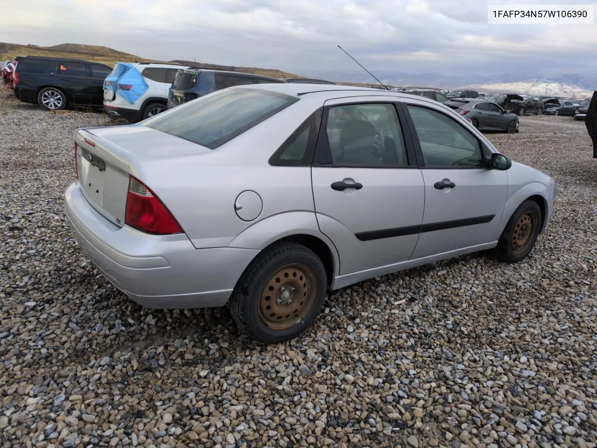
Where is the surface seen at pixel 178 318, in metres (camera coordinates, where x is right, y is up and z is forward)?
(-0.86, -0.68, 3.21)

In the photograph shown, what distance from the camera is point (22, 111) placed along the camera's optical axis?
47.8 ft

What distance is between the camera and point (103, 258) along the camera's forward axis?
8.42 feet

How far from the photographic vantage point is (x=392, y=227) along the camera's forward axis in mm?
3285

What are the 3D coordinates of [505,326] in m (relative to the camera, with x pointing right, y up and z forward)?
(1.59, -0.79, 3.41)

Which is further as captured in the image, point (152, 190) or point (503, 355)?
point (503, 355)

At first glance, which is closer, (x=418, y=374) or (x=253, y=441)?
(x=253, y=441)

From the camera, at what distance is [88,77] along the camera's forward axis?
15.1 m

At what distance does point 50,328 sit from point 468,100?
63.9 ft

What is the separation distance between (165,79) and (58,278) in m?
9.83

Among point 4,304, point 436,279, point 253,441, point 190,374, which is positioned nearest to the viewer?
point 253,441

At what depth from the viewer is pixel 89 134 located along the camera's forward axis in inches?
118

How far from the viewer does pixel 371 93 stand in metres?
3.42

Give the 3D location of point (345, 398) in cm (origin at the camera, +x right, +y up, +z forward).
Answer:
(27, -101, 257)

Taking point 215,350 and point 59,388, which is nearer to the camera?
point 59,388

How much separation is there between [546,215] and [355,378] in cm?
314

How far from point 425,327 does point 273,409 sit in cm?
143

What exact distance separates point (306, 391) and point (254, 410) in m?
0.34

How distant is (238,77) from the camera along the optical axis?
1127cm

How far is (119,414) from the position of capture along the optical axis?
2.33 m

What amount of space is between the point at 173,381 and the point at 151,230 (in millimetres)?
917

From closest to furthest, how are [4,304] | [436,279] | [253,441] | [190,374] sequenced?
[253,441]
[190,374]
[4,304]
[436,279]

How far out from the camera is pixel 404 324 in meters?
3.37
